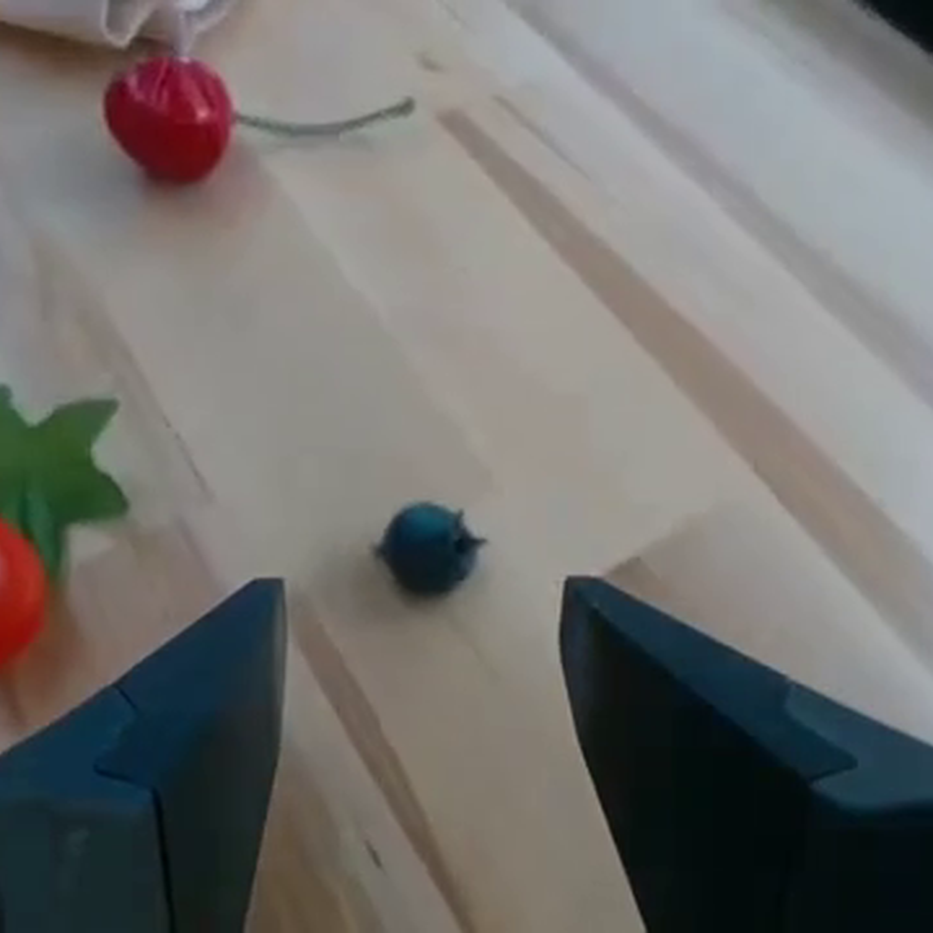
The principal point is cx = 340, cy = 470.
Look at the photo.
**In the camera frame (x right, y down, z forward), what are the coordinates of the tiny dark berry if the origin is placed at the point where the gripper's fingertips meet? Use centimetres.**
(0.1, -0.6, 2.8)

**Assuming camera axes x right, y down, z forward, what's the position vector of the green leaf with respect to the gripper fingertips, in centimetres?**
(-6.9, -2.0, 2.9)

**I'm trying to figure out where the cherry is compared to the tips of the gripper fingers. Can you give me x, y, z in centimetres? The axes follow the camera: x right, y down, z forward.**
(-4.9, -9.0, 5.9)

